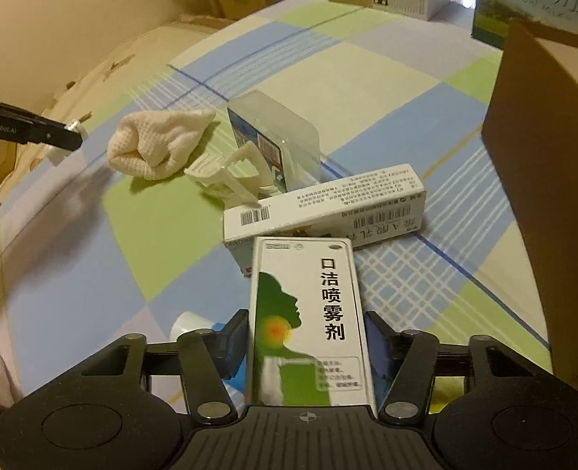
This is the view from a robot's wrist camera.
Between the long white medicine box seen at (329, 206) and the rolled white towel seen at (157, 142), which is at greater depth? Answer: the rolled white towel
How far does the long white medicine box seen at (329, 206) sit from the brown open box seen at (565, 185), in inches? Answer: roughly 5.6 inches
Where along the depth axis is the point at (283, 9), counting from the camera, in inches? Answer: roughly 17.8 inches
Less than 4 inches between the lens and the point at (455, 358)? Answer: yes
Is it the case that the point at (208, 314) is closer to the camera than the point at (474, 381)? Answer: no
